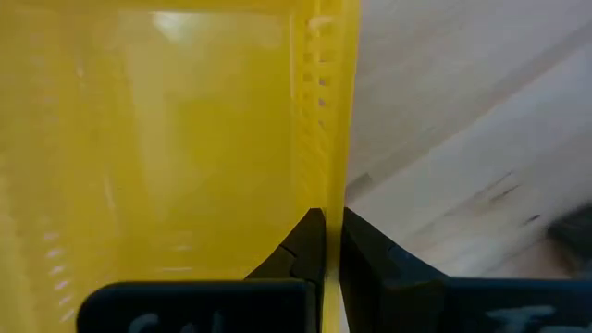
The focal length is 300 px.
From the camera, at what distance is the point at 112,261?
7.55 inches

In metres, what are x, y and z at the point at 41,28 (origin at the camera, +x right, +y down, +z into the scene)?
(-0.136, -0.075, 0.157)

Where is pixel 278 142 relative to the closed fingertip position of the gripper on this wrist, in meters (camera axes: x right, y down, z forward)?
(-0.023, -0.036, 0.084)

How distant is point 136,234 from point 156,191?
1.34 inches

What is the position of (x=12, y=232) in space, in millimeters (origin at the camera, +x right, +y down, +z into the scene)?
(-133, 29, 137)

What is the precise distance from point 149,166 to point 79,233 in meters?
0.05

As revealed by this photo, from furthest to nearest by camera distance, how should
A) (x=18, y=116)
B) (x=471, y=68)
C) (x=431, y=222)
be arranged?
1. (x=431, y=222)
2. (x=471, y=68)
3. (x=18, y=116)

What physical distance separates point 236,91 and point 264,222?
0.291 ft

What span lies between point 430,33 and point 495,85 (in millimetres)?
53

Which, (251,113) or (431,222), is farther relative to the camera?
(431,222)

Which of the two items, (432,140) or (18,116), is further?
(432,140)

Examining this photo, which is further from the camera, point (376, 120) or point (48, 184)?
point (376, 120)

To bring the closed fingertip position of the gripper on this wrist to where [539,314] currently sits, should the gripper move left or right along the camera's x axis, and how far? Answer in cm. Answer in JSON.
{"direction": "right", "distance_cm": 1.9}

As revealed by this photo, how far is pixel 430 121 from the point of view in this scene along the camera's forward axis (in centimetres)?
19.5

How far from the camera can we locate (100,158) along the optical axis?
0.18 metres

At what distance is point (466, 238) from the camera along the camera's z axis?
0.684 ft

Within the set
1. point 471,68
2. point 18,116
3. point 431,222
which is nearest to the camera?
point 18,116

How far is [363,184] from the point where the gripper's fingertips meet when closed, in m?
0.10

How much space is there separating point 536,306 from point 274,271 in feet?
0.14

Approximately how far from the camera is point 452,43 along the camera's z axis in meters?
0.18

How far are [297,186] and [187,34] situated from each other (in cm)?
11.3

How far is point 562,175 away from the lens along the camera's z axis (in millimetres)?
196

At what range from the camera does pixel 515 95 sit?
7.40 inches

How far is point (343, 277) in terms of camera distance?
0.09m

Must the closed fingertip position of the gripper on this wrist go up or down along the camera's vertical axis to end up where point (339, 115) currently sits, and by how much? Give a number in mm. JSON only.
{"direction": "up", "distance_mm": 34}

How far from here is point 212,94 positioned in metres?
0.18

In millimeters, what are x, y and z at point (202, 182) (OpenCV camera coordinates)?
(-64, 9, 197)
